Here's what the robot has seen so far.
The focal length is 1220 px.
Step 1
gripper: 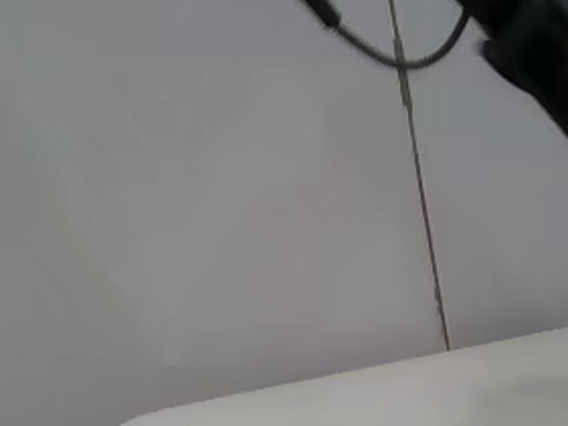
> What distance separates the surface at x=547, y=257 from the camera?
78.6 centimetres
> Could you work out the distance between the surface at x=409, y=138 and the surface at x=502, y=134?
5.9 centimetres
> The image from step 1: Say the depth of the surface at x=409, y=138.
76.6 centimetres
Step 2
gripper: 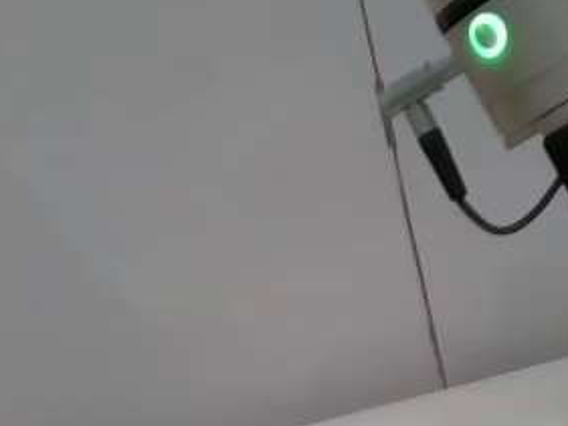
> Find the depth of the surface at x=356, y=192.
76.7 centimetres
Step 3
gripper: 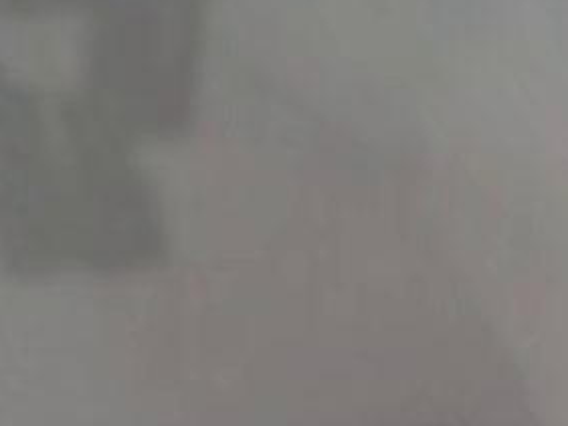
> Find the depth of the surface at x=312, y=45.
27.7 centimetres
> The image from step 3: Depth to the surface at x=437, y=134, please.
28.9 centimetres
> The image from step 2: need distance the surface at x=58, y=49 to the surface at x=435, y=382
31.2 centimetres
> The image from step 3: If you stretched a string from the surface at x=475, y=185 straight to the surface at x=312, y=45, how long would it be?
5.1 centimetres
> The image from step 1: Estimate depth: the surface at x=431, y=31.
74.9 centimetres
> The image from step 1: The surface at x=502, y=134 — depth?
76.5 centimetres
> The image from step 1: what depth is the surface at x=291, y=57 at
75.4 centimetres
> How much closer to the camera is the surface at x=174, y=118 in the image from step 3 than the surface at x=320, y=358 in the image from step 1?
55.2 centimetres
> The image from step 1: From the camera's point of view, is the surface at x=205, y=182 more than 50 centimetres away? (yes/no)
yes
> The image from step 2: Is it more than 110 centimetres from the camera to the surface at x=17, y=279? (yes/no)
no
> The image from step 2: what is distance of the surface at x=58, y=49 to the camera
74.9 centimetres
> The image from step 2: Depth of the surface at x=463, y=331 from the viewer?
78.7 centimetres
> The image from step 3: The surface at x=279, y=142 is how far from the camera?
26.1 centimetres
